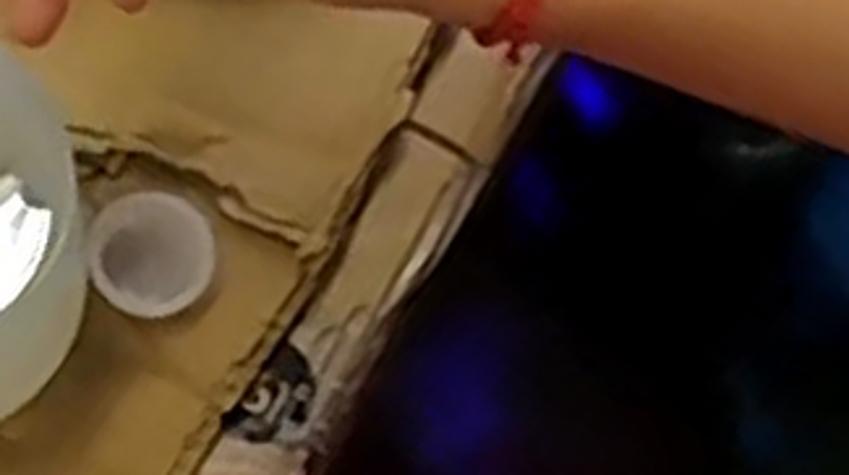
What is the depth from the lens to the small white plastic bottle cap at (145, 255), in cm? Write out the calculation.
Opposite edges: (153, 188), (153, 323)
Real span parallel to the image plane ≈ 3.9 cm
Apparent span = 323 - 188 = 135 px
Focal length ≈ 1650 px
Distance from the camera = focal length * real span / apparent span = 1650 * 3.9 / 135 = 47.7 cm
